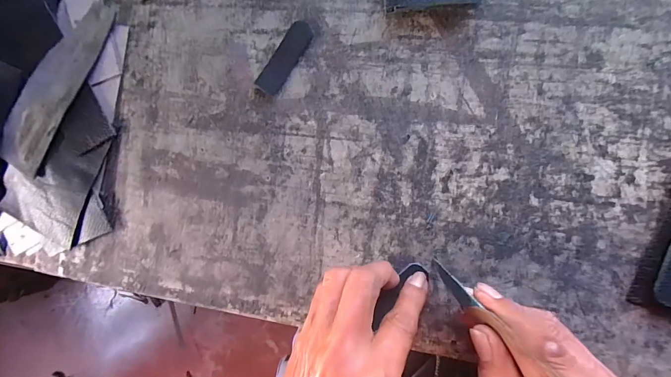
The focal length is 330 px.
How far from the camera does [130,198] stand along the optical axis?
0.278 meters

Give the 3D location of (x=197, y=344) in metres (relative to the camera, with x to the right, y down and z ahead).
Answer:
(-0.515, 0.584, 1.232)

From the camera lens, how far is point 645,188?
0.214m

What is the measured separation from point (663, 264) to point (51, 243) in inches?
18.46

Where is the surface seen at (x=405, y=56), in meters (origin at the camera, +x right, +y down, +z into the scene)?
(0.050, -0.095, 0.235)

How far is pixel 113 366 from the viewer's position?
1339mm

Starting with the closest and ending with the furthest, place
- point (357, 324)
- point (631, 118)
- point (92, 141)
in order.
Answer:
1. point (357, 324)
2. point (631, 118)
3. point (92, 141)

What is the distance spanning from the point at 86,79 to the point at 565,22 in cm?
36.6

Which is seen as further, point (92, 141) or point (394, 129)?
point (92, 141)

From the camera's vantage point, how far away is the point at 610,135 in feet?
0.708

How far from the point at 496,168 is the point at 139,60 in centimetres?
29.0

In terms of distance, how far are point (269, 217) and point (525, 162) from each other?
0.188m

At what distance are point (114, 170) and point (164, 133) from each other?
57 mm

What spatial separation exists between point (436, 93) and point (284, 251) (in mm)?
163

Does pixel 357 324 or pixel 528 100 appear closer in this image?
pixel 357 324

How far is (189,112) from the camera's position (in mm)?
264

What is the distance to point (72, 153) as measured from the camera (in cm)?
27.7

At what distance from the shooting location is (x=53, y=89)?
10.80 inches

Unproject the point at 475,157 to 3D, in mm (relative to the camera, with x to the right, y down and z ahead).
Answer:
(98, -22, 230)

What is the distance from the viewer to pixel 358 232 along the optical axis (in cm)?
24.6

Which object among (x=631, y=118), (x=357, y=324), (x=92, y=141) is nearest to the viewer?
(x=357, y=324)

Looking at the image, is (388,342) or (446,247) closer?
(388,342)

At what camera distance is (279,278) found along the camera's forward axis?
0.257 metres
